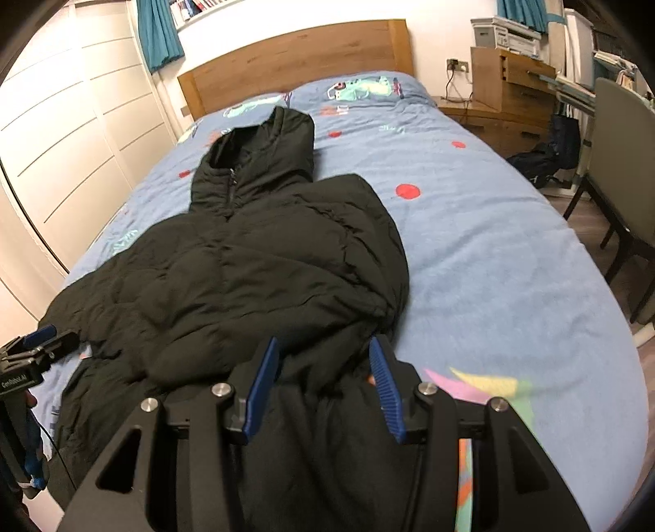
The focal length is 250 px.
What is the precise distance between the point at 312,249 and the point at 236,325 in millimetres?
96

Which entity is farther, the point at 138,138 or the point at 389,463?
the point at 138,138

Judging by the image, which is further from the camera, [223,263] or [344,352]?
[223,263]

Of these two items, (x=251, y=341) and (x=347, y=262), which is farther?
(x=347, y=262)

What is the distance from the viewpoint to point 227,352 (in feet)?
0.637

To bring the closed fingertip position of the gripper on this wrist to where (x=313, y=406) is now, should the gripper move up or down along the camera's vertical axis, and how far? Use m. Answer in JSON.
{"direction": "down", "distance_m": 0.064}

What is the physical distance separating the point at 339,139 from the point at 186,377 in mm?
674

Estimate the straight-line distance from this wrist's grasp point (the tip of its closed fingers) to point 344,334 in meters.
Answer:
0.068

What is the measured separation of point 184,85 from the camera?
1209 mm

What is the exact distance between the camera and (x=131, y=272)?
1.183ft

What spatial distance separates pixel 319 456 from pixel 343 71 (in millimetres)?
1758

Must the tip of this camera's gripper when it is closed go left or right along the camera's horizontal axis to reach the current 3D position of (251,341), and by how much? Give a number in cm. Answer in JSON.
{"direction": "left", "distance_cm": 5.9}

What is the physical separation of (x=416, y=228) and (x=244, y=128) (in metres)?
0.499

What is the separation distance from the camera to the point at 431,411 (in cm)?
6.4

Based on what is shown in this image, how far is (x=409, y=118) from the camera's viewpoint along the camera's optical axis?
717mm

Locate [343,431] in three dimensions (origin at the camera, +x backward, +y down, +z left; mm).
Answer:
(-159, 114, -14)

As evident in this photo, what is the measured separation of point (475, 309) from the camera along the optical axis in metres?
0.239

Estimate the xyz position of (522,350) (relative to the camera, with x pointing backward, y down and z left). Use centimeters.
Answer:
(-19.1, 7.7, -20.5)

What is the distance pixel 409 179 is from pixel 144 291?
0.475 meters

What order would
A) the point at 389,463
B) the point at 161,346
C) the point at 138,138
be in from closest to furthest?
the point at 389,463 → the point at 161,346 → the point at 138,138

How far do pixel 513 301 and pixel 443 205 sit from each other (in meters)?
0.201

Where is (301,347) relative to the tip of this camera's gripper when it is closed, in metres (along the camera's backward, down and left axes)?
(-0.065, 0.020, 0.019)

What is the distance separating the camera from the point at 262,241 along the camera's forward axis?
0.244 meters

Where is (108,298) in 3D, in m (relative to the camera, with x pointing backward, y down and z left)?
(-0.323, 0.039, 0.380)

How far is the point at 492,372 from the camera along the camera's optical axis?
0.620 ft

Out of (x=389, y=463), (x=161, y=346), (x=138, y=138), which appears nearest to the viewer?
(x=389, y=463)

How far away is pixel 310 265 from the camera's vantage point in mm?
221
